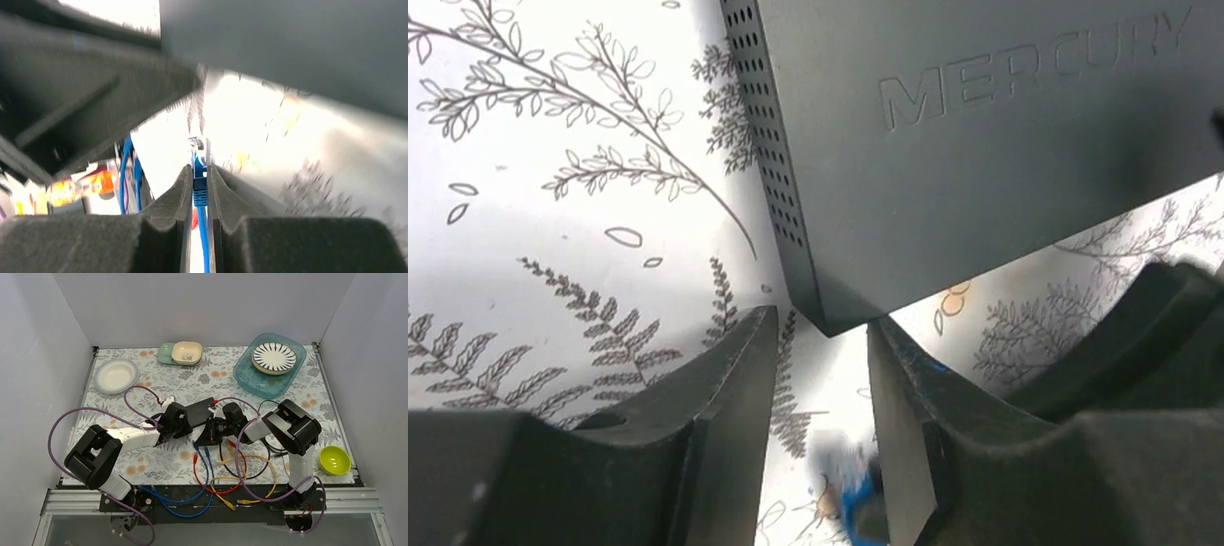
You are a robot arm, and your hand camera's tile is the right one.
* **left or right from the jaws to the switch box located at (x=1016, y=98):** right
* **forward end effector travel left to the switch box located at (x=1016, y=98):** 4 cm
